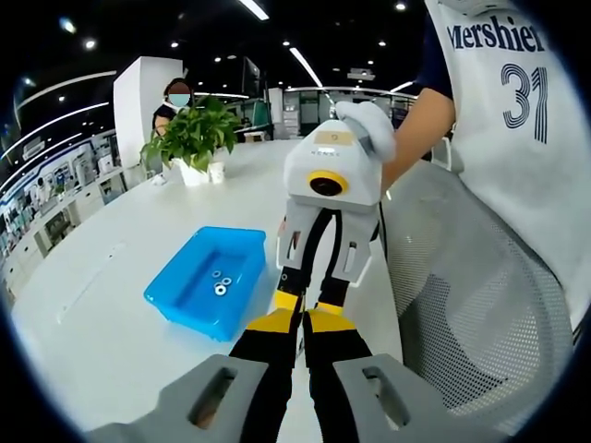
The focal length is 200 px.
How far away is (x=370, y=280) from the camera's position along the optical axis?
265mm

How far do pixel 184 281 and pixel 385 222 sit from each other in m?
0.378

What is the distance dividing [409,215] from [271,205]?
1.065 feet

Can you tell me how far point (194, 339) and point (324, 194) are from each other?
0.223m

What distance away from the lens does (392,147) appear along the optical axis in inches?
4.84

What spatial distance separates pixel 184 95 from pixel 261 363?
186.1cm

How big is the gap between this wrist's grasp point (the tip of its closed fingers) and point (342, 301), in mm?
44

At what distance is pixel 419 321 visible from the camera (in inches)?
7.72

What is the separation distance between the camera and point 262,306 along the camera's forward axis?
233 millimetres

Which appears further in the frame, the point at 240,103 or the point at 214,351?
the point at 240,103

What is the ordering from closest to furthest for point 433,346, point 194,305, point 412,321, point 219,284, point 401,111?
point 433,346 → point 412,321 → point 194,305 → point 219,284 → point 401,111

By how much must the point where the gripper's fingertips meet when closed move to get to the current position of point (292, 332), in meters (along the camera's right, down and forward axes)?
(-0.007, -0.004, -0.029)

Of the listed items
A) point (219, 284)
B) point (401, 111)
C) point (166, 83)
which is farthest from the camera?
point (401, 111)

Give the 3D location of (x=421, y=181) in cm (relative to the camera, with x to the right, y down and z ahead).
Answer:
(22.5, -7.7, 30.4)

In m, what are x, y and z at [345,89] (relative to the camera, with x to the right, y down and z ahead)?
(1.307, -3.763, 4.478)

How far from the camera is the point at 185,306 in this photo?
8.68 inches

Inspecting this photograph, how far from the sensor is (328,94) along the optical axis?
460.0cm

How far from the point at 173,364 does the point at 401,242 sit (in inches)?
15.34

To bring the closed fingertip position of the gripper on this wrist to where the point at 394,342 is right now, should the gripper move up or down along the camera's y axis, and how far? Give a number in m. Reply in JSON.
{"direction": "down", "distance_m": 0.078}

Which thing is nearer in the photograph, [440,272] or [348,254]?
[348,254]

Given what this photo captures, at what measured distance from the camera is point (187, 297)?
236 mm

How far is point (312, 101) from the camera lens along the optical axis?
4.737 m

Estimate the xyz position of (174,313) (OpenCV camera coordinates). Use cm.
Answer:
(-13.7, 9.9, 16.6)

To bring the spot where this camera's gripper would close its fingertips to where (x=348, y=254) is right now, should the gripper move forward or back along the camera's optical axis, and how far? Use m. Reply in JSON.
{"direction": "forward", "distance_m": 0.041}

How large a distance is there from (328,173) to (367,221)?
6.5 centimetres

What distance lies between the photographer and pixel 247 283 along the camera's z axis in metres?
0.240

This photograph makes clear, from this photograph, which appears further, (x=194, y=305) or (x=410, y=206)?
(x=410, y=206)
